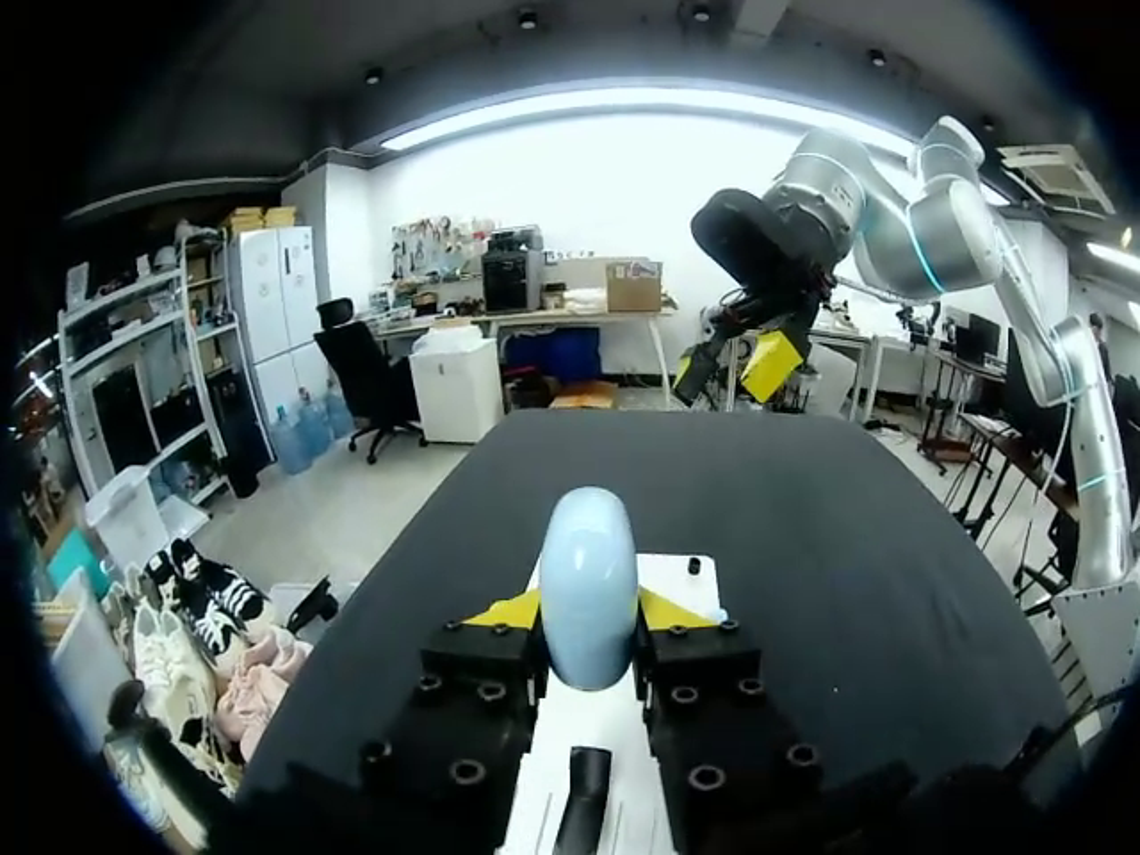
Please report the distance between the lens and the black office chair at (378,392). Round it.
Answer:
212 centimeters.
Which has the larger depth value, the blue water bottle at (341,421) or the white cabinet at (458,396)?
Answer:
The blue water bottle.
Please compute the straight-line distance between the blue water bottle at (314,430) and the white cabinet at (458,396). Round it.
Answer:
128 centimeters.
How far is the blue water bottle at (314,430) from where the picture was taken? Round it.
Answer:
222 centimeters.
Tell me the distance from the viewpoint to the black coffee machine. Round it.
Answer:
236 centimeters.
